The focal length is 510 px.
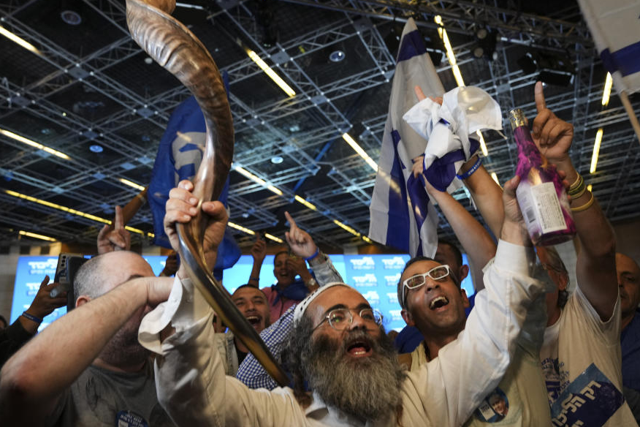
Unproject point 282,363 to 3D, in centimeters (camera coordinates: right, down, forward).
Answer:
(-14, 56, 189)

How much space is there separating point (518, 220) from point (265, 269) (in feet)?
38.6

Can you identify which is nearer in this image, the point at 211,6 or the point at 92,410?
the point at 92,410

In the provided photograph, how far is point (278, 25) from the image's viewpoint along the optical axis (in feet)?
22.7

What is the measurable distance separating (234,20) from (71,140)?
467cm

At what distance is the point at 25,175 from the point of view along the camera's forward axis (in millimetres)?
10658

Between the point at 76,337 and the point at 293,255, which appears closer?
the point at 76,337

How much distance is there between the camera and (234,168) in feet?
36.1

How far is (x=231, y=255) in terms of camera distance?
10.5ft

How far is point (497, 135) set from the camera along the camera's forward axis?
10.4 m

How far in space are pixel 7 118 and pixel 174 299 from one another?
9489mm

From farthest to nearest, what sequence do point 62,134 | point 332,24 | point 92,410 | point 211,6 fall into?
point 62,134 > point 332,24 > point 211,6 > point 92,410

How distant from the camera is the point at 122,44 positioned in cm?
739

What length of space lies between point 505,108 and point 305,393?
8.81 m

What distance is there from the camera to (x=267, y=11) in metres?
6.35

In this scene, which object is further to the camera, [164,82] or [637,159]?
[637,159]

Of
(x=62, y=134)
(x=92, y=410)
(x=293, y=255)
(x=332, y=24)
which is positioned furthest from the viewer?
(x=62, y=134)

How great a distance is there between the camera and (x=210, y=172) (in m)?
1.17

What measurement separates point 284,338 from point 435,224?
3.20ft

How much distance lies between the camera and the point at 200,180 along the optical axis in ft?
3.84

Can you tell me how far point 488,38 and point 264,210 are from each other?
8097 millimetres

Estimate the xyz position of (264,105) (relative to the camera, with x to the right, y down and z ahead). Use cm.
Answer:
(-99, -193, 908)

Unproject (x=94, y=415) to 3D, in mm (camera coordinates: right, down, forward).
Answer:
(-605, 542, 1356)
